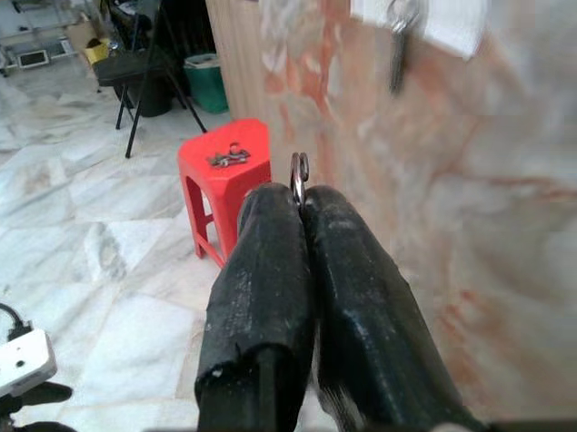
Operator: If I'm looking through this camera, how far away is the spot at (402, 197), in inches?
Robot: It's roughly 11.9 inches from the lens.
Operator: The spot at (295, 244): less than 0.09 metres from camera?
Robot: yes
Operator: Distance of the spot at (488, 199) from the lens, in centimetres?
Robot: Roughly 23.1 centimetres from the viewpoint.
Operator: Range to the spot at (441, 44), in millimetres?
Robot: About 222 millimetres.
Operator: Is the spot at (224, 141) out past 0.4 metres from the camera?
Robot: yes
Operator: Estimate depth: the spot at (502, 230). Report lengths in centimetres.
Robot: About 23.0 centimetres.
